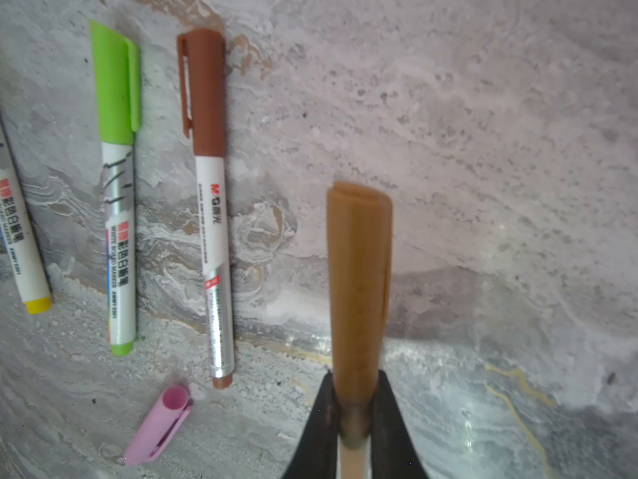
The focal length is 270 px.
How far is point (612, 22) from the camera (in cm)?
7.7
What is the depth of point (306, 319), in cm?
11.9
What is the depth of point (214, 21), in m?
0.102
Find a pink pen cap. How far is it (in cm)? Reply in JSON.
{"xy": [170, 411], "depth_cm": 13.6}
